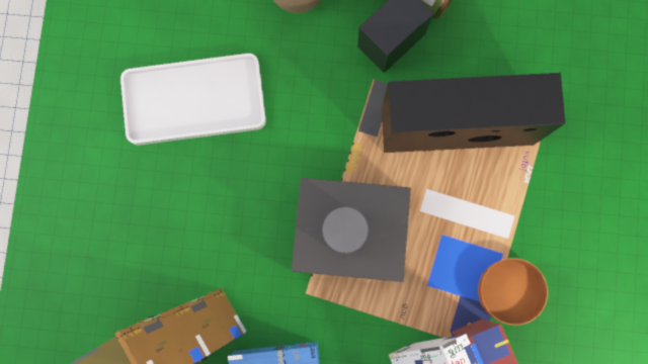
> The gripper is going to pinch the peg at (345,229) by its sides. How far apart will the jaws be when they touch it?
1.8 inches
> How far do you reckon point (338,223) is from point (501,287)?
8.1 inches
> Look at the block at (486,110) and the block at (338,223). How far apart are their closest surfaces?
1.7 inches
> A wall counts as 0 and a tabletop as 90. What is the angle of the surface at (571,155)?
90 degrees
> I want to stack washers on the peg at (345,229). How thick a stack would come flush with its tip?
1.6 inches
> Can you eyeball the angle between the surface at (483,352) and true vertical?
90 degrees
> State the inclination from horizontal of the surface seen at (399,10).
0 degrees
